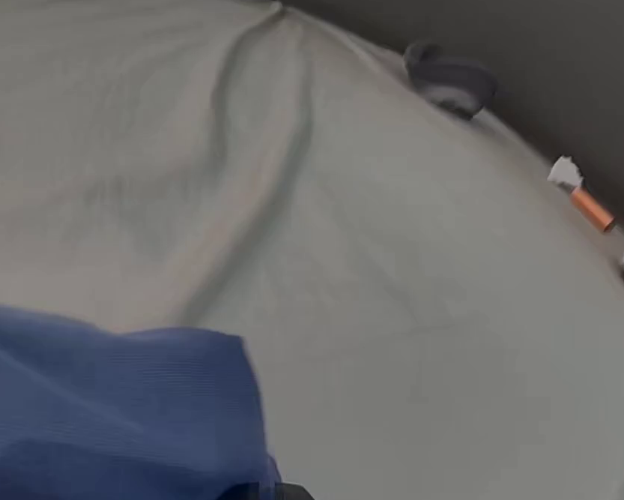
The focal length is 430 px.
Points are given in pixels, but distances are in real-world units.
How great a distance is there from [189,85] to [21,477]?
311mm

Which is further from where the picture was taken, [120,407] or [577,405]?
[577,405]

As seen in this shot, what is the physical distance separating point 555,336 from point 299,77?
0.35 metres

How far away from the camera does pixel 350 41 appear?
0.76 meters

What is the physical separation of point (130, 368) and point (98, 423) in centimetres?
2.1

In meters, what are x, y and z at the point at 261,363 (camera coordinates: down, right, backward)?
(0.040, -0.018, -0.146)

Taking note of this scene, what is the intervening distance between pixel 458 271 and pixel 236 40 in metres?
0.41

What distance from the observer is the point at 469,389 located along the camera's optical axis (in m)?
0.17

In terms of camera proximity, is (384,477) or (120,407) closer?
(120,407)

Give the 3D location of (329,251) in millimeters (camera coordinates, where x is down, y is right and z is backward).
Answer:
(1, 9, -212)

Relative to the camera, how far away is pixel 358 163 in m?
0.31

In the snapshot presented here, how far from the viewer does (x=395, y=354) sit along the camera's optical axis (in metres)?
0.17

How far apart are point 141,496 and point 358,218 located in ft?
0.63

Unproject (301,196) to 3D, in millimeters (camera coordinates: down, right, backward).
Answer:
(-31, -6, -244)

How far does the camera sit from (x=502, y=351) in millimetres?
205

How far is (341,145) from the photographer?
325mm

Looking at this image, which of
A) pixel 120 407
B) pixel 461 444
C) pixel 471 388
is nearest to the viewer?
pixel 120 407

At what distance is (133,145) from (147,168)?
2.6 cm

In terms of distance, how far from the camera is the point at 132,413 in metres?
0.11

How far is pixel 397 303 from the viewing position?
0.658 ft

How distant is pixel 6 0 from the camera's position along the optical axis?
459 mm

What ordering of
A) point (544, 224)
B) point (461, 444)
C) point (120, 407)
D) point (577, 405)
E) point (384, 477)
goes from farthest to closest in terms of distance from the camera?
point (544, 224)
point (577, 405)
point (461, 444)
point (384, 477)
point (120, 407)

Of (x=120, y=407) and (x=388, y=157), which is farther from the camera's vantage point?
(x=388, y=157)
